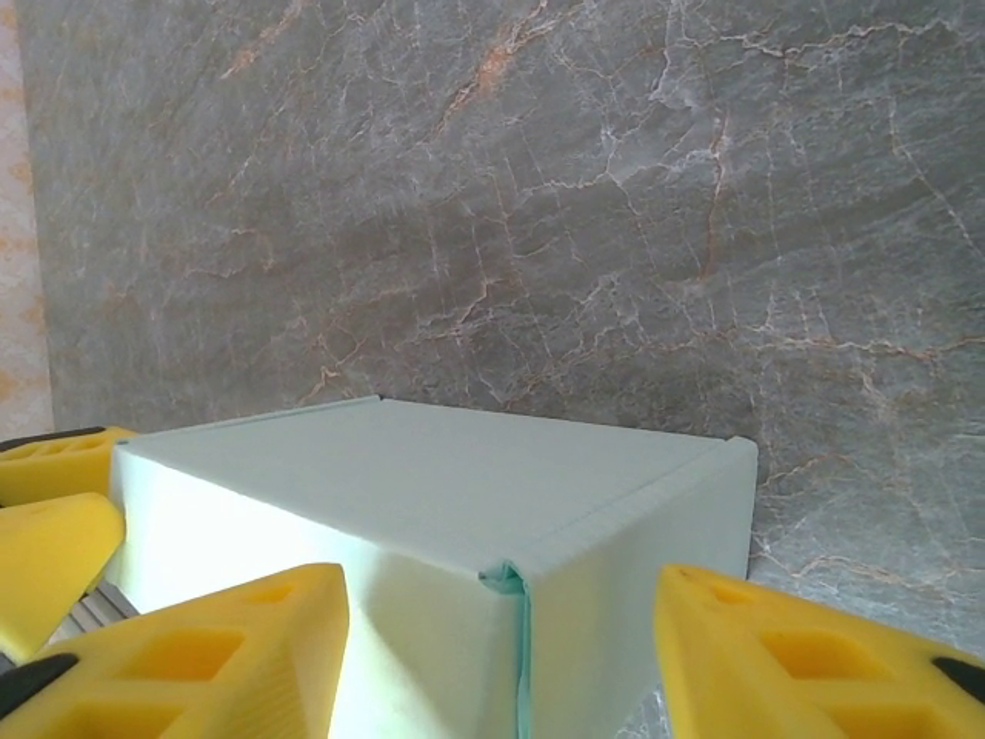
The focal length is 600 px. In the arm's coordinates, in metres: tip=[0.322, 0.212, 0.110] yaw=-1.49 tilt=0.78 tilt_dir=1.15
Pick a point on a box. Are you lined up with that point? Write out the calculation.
Box: pixel (448, 493)
Going straight down, the gripper lands at: (501, 590)
Offset right in the picture ≈ -0.029 m
Offset up in the picture ≈ 0.005 m
Picture right, in the arm's axes = (cos(yaw), sin(yaw)) = (cos(-1.49), sin(-1.49)) = (0.081, -0.997)
Picture up, in the arm's axes = (-sin(yaw), cos(yaw)) = (0.997, 0.081)
Move = offset right × picture right + offset up × picture up = -0.029 × (0.081, -0.997) + 0.005 × (0.997, 0.081) = (0.003, 0.029) m
Target = tip + move = (0.322, 0.212) + (0.003, 0.029) = (0.325, 0.241) m
Length of the move = √(0.003² + 0.029²) = 0.029 m
Lined up (within 0.02 m)? 0.029 ≥ 0.02, so no
